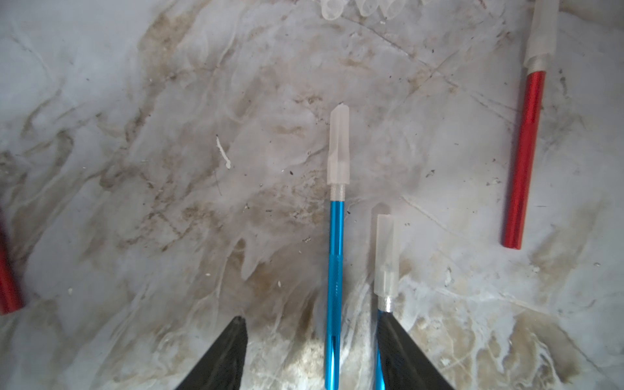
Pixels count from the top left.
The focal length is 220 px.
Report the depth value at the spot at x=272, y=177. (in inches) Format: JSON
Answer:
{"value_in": 5}
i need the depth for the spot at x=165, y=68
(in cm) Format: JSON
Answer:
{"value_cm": 13}
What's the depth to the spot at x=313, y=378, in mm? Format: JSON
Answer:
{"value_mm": 121}
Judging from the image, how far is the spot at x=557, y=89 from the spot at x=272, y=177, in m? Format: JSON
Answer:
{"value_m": 0.18}
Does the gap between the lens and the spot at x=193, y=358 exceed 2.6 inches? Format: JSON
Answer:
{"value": true}
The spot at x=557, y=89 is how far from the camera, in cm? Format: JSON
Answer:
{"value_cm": 13}
